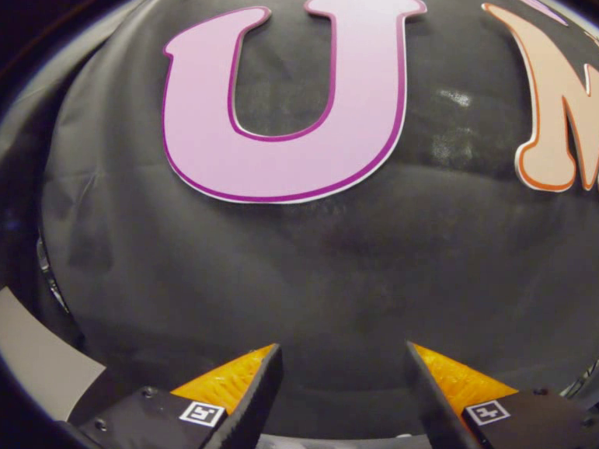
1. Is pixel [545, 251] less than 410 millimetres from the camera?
Yep
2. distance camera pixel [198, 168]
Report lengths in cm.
Roughly 22.3 centimetres
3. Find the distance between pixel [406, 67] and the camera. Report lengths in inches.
Roughly 6.0 inches
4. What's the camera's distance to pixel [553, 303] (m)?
Roughly 0.181 metres
